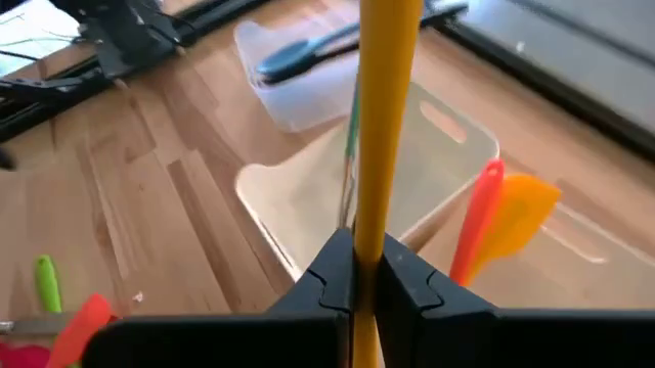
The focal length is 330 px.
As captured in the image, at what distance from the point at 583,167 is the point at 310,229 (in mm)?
283

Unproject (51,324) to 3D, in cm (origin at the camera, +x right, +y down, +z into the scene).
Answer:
(-28.3, 14.1, 32.9)

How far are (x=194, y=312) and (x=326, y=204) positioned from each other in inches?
6.52

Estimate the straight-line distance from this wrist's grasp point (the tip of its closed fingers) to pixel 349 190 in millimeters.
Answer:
234

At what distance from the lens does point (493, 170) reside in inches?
9.80

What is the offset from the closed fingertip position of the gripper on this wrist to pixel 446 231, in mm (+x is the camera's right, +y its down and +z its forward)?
(79, 19, 152)

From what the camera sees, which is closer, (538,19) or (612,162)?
(612,162)

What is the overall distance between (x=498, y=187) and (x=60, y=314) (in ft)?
1.404

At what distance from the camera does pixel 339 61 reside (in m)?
0.471

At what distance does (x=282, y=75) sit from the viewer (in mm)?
405

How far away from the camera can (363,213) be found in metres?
0.077

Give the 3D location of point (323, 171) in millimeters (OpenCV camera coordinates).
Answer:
(-10, -14, 360)

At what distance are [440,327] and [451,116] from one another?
28.3 centimetres

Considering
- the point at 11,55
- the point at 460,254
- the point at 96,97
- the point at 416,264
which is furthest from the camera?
the point at 11,55

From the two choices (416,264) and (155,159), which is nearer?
(416,264)

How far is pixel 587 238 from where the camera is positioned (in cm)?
29.3

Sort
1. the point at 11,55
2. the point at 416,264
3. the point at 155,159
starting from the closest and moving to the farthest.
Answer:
the point at 416,264 → the point at 155,159 → the point at 11,55

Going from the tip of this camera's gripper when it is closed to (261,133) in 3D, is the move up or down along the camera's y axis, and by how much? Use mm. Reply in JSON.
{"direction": "up", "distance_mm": 83}

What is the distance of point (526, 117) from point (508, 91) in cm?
4.3

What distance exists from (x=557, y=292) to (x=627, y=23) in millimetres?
384

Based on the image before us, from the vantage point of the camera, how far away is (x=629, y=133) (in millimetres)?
332

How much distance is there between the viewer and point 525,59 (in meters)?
0.406

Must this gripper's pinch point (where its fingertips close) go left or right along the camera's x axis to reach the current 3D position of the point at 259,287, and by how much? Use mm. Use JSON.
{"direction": "left", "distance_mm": 82}

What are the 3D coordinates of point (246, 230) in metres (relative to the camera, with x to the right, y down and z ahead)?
(-0.093, 0.050, 0.355)

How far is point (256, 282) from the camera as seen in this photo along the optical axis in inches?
12.75

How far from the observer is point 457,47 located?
0.450 m

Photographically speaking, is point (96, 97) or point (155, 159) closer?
point (155, 159)
